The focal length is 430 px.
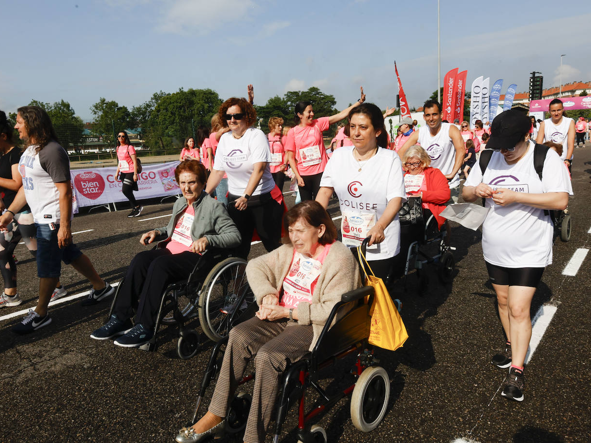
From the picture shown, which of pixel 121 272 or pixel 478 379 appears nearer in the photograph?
pixel 478 379

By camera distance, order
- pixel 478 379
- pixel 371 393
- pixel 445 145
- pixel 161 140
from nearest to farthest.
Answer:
pixel 371 393 < pixel 478 379 < pixel 445 145 < pixel 161 140

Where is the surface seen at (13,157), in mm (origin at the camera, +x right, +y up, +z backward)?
(-2939, 670, -4553)

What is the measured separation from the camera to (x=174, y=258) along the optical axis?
3.41 m

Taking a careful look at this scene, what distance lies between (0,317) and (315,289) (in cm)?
378

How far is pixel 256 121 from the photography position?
445 centimetres

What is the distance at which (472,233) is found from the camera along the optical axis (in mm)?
7265

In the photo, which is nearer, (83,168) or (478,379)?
(478,379)

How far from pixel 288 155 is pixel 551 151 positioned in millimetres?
4051

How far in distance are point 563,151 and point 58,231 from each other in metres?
7.16

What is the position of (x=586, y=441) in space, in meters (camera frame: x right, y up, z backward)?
(1.60, -1.21, -2.31)

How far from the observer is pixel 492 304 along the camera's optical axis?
4.19 meters

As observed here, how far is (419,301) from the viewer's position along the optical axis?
438 cm

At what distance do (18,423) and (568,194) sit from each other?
148 inches

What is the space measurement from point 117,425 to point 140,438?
236 millimetres

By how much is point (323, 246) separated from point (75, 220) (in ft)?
29.6

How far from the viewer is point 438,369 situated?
3.12m

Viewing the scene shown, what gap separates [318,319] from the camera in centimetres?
239

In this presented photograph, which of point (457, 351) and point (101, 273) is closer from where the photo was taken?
point (457, 351)

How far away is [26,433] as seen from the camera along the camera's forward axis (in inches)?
106

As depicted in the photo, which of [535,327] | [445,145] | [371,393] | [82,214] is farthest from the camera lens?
[82,214]

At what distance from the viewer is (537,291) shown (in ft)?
14.6

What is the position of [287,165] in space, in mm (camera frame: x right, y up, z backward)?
(-169, 1176, -9008)
